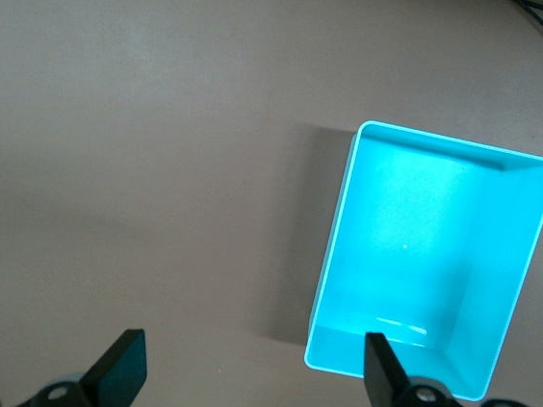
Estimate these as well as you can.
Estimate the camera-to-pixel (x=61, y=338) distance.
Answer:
24 inches from the camera.
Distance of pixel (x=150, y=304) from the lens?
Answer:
Roughly 23 inches.
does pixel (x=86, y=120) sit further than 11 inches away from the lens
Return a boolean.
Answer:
True
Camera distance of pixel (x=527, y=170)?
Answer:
The depth is 18 inches.
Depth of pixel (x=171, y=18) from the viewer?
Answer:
Around 20 inches.
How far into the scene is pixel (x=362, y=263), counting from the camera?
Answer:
22 inches from the camera.
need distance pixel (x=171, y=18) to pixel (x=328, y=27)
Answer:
The distance is about 9 inches.
